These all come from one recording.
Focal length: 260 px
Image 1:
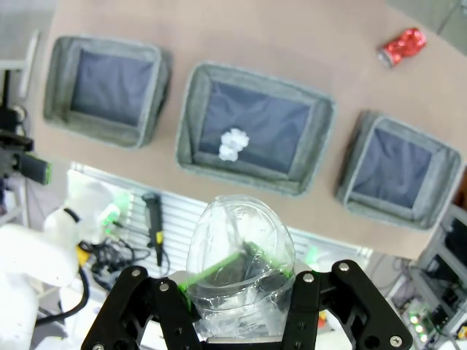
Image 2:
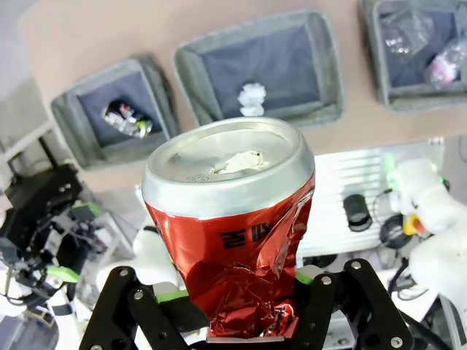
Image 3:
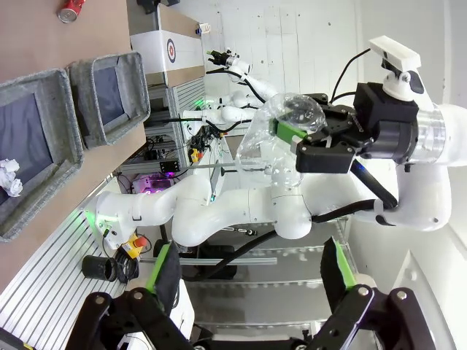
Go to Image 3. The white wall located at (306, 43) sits 290.8 cm from the camera.
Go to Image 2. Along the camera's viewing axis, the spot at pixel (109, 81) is 55.4 cm out.
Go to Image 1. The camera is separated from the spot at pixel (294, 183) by 58.0 cm.
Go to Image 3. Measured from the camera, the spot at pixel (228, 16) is 282.3 cm away.
